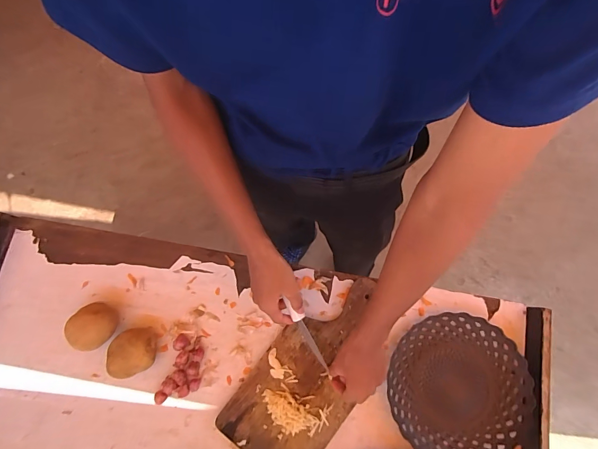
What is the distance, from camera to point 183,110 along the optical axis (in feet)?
1.31

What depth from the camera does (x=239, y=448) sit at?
55.6cm

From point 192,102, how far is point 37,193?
147.2 centimetres

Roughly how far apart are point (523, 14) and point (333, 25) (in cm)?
11.0

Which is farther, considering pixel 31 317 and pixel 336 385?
pixel 31 317

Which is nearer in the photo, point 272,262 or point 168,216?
point 272,262

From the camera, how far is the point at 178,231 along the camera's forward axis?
1.35 metres

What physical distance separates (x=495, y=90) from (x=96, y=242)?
652 millimetres

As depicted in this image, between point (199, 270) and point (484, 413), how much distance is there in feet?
1.80

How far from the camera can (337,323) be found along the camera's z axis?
0.59 metres

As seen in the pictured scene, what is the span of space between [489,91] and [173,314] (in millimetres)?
575

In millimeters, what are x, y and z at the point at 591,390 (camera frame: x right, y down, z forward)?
(1093, 620, 1280)

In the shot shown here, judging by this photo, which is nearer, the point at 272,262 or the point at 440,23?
the point at 440,23

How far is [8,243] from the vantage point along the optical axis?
2.068 feet

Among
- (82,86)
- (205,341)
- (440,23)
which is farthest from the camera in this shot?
(82,86)

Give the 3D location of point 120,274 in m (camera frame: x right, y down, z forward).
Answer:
(-0.324, 0.091, 0.624)

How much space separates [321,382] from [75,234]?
0.51 m

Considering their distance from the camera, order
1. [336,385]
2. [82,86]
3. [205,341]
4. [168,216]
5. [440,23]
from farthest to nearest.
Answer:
1. [82,86]
2. [168,216]
3. [205,341]
4. [336,385]
5. [440,23]

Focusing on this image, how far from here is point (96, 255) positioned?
630mm

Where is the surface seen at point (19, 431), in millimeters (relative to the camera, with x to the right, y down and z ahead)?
(-457, 338, 562)

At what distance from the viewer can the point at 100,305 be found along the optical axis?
579 mm

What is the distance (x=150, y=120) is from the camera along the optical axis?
59.88 inches

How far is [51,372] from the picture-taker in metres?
0.59
